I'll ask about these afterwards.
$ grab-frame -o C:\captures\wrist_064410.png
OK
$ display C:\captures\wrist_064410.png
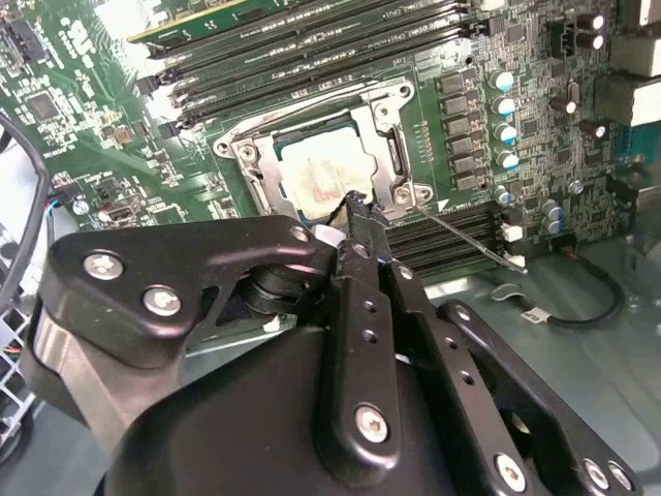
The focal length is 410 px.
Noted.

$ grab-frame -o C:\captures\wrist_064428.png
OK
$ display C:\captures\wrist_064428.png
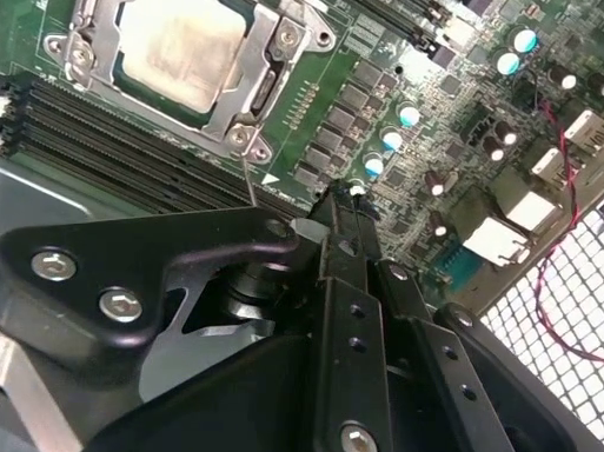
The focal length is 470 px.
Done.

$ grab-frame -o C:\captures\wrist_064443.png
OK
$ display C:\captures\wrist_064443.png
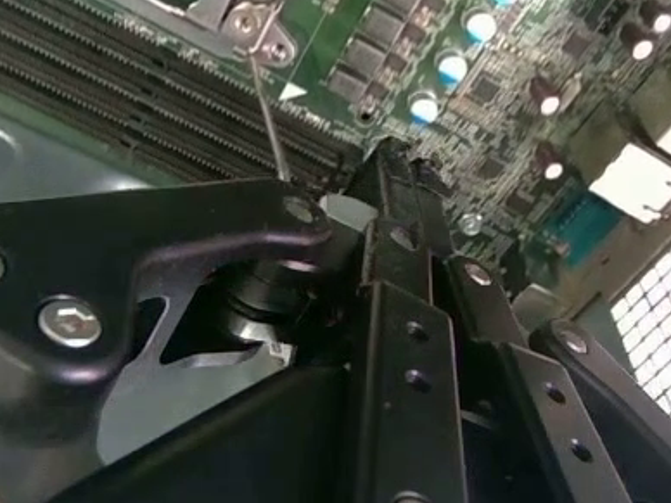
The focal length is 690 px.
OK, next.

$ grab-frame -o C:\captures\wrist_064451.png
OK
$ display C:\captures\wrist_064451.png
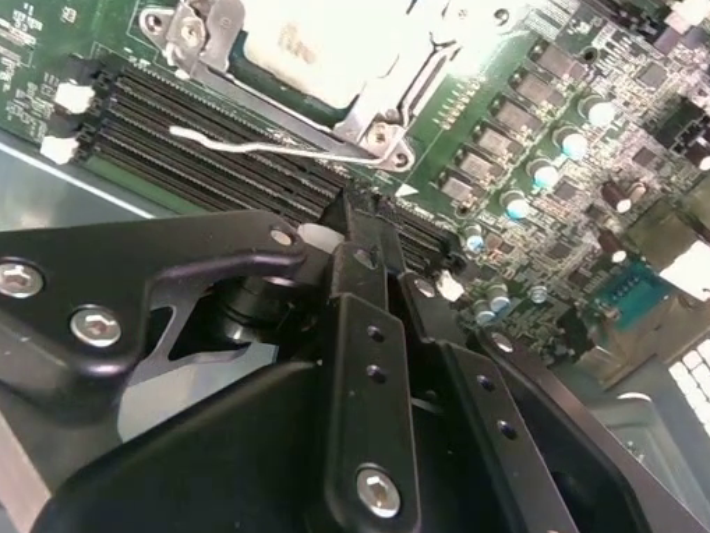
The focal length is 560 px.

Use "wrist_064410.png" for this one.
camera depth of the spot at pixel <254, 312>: 10.6 centimeters
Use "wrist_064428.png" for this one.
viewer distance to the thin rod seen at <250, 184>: 21.6 centimeters
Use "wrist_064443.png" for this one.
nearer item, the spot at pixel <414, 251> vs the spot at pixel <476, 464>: The spot at pixel <476, 464>
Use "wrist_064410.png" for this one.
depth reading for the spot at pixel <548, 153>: 21.4 centimeters
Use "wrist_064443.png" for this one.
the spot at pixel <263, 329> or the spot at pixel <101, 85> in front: The spot at pixel <263, 329>
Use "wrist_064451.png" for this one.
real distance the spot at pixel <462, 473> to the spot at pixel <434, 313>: 4.1 centimeters
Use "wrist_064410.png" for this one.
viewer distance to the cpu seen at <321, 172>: 20.7 centimeters
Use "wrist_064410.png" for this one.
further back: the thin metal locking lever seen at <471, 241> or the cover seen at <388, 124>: The thin metal locking lever
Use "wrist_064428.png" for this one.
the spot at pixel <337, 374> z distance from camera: 7.2 centimeters
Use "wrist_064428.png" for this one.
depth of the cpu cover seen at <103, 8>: 17.8 centimeters
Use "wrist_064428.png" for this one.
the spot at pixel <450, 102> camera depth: 19.4 centimeters
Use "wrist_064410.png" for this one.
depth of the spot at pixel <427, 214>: 22.6 centimeters
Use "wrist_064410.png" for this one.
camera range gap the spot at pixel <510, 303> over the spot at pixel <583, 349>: 3.9 centimeters
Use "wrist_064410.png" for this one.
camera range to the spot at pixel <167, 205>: 22.3 centimeters
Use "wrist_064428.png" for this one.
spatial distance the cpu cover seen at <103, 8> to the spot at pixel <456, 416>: 18.3 centimeters
